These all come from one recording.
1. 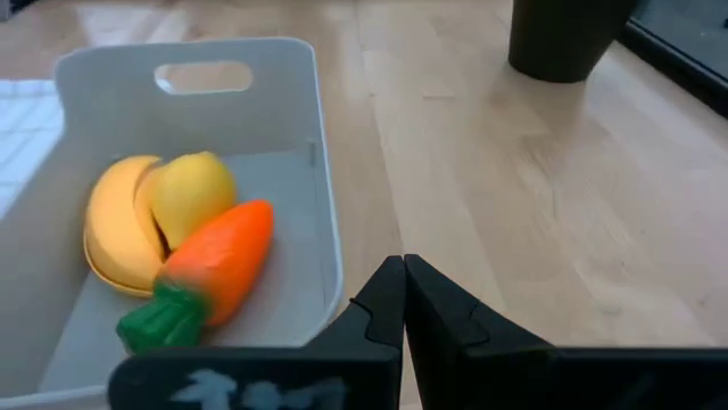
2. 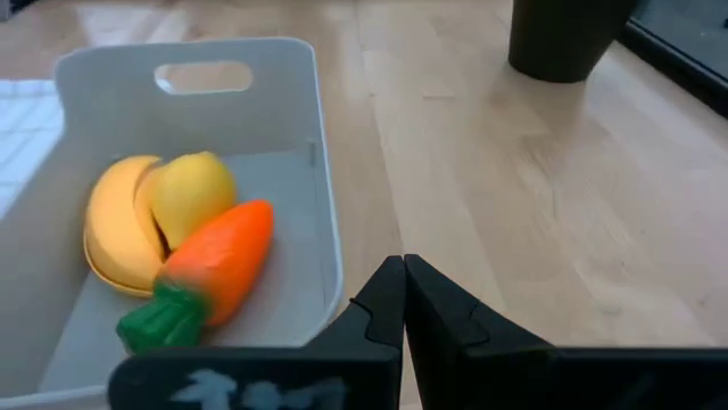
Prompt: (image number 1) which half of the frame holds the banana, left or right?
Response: Left

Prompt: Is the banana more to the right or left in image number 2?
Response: Left

